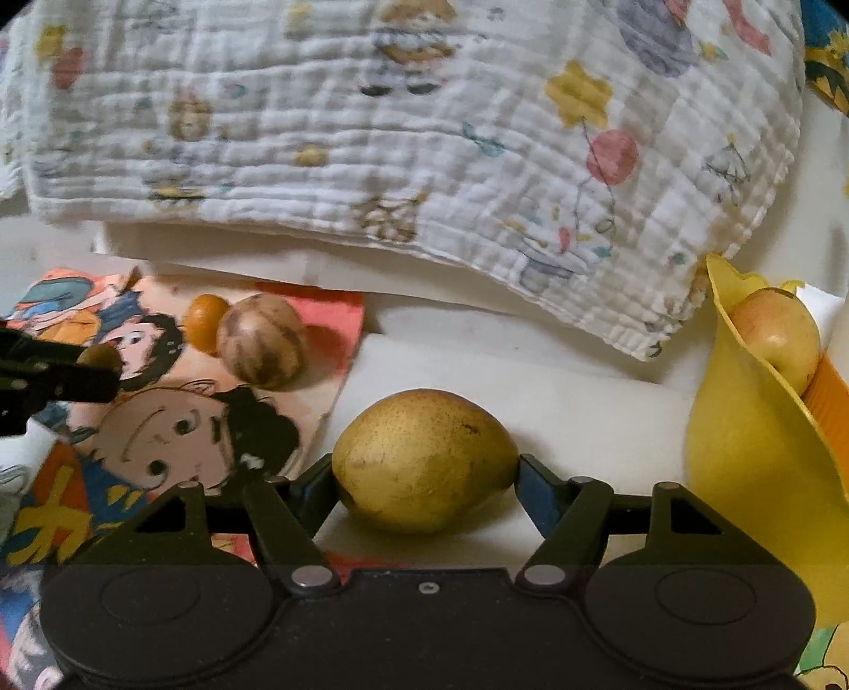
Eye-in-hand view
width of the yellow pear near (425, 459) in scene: 55 mm
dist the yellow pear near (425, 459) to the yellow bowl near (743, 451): 121 mm
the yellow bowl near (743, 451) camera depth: 114 mm
